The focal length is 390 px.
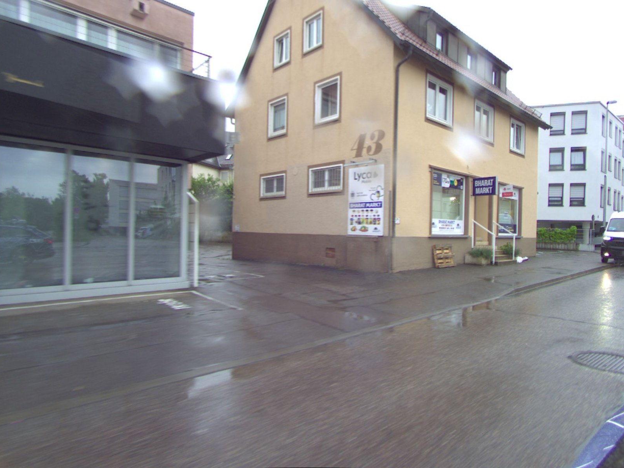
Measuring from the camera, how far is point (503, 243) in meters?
17.7

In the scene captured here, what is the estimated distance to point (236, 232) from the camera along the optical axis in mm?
18902

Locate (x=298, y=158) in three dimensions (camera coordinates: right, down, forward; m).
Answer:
(-0.55, -2.92, 15.44)

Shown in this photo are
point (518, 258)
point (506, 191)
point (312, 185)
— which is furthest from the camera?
point (506, 191)

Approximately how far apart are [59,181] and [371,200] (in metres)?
8.55

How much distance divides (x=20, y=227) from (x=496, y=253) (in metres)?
15.7

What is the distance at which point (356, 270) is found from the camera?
12.6 meters

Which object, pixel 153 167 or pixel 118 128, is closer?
pixel 118 128

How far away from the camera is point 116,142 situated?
26.0ft

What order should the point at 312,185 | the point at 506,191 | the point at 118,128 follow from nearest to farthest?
the point at 118,128 → the point at 312,185 → the point at 506,191

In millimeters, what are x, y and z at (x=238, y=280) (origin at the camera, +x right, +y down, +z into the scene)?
(-1963, 1195, 10285)

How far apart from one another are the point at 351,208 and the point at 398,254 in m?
2.18

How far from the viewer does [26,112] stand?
5871mm

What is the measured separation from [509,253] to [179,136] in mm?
14499

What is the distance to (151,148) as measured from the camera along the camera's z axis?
8.32m

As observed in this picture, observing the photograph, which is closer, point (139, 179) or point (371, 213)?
point (139, 179)

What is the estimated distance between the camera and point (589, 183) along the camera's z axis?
30.7 m

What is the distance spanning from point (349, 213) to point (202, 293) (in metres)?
6.34

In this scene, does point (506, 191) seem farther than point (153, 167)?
Yes

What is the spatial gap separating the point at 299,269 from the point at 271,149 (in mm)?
6231

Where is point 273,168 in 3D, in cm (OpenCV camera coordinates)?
(-166, -273, 1669)

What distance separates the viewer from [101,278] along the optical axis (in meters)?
7.91

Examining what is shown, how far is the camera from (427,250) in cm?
1353
